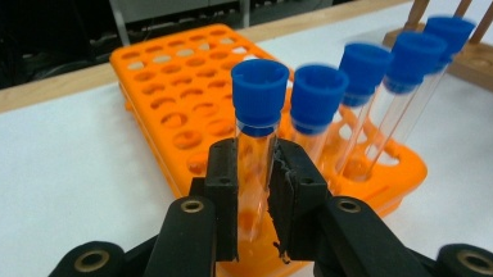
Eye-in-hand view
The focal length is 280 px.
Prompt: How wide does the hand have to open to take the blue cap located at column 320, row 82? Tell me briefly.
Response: The width of the blue cap located at column 320, row 82 is 1.2 centimetres.

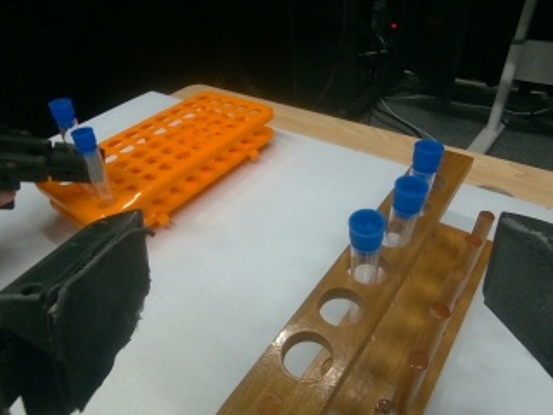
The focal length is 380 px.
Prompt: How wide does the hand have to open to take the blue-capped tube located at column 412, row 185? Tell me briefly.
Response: The width of the blue-capped tube located at column 412, row 185 is 1.4 centimetres.

